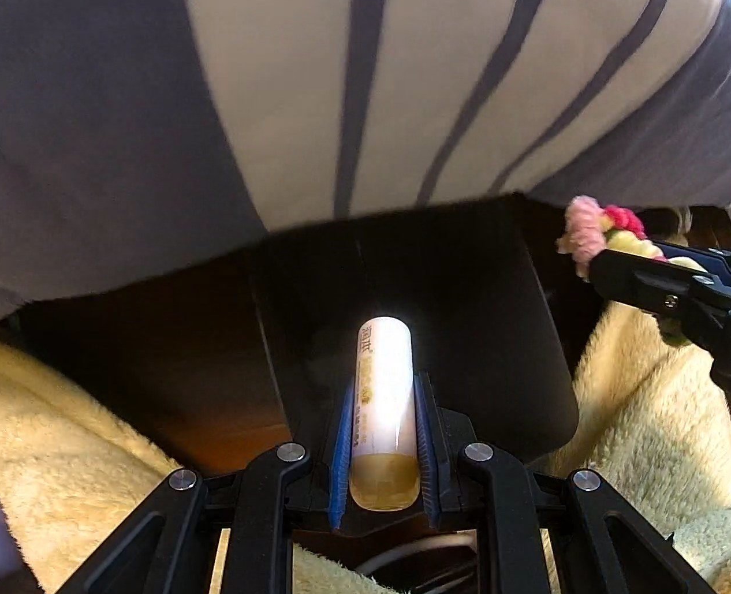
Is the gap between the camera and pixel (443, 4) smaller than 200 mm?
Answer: yes
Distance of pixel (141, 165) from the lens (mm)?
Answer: Maybe 111 mm.
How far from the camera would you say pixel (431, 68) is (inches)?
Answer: The camera is 4.1 in from pixel (431, 68).
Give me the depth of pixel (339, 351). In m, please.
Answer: Its depth is about 0.208 m.
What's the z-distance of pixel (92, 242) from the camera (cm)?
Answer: Its depth is about 14.3 cm.
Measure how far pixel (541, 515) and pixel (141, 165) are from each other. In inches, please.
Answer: My estimate is 6.6 in.
